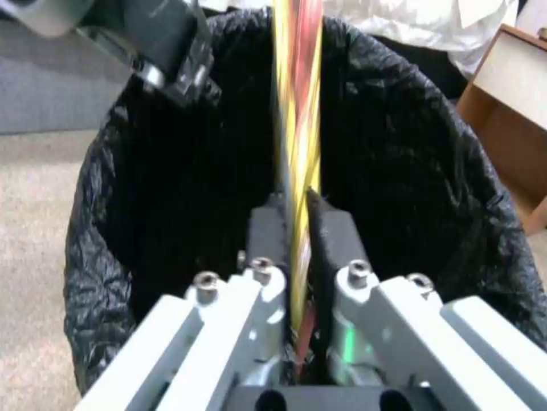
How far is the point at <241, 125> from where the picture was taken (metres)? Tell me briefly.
It's about 0.226 metres away.
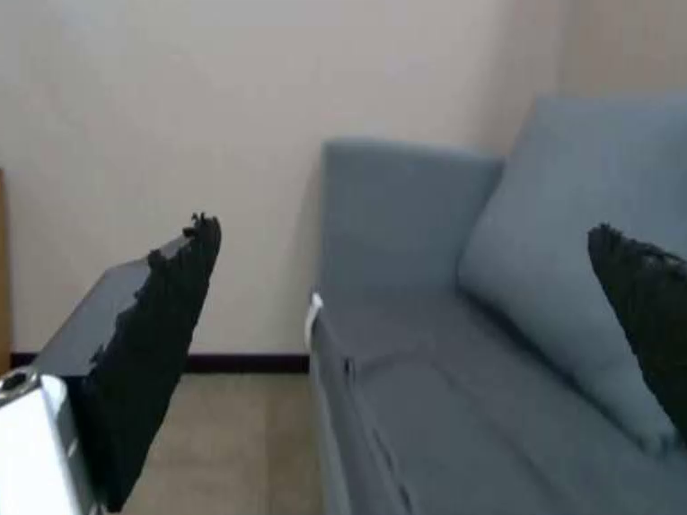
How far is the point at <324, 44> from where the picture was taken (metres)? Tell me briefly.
It's about 1.249 metres away.
